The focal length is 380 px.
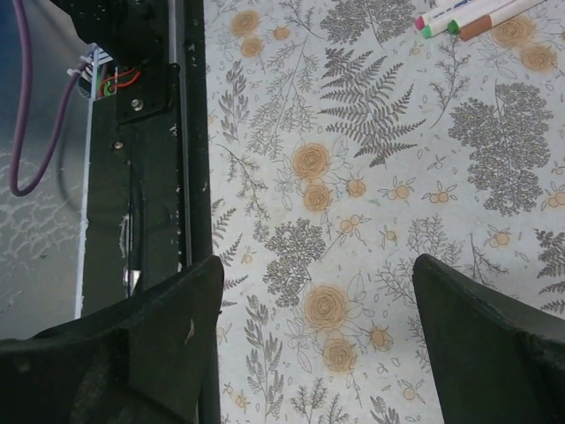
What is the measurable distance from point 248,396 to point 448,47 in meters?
0.39

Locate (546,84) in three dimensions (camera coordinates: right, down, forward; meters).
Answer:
(0.244, -0.119, 0.330)

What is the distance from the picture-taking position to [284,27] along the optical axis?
0.46 m

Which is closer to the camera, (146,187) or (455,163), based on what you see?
(455,163)

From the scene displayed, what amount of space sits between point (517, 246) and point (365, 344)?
15.2 cm

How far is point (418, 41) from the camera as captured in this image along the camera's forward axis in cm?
38.9

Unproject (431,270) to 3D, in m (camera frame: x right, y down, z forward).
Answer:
(0.049, 0.019, 0.122)

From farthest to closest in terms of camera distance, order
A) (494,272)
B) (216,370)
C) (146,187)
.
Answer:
(146,187) > (216,370) > (494,272)

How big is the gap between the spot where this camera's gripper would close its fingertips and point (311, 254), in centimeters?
21.3

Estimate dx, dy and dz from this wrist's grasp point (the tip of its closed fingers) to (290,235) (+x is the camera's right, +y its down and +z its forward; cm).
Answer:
(-0.6, 0.3, 22.5)

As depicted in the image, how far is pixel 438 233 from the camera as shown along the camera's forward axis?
1.066ft

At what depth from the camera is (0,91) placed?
1.961 feet

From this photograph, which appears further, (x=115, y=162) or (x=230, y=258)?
(x=115, y=162)

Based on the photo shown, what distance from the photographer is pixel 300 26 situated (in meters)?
0.45

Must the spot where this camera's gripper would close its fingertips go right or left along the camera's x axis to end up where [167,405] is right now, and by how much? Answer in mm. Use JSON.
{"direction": "left", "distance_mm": 43}

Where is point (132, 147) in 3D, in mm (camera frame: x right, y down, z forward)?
(-177, -77, 473)

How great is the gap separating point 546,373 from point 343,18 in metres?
0.45

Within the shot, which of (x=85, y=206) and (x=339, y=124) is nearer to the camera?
(x=339, y=124)

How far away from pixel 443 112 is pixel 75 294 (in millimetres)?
430

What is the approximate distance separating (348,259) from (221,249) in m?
0.13

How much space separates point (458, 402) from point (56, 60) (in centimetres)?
66.0

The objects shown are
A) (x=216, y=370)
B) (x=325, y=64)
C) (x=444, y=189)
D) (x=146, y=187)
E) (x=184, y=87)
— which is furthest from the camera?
(x=184, y=87)

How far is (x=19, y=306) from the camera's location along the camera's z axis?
1.499 ft

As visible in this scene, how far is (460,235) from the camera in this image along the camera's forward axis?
1.044 feet

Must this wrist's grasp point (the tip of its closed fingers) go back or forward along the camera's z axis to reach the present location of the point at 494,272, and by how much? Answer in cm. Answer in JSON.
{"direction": "forward", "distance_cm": 15.1}

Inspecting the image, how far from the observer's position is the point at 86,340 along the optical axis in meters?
0.07

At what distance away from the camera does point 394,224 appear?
34.1 cm
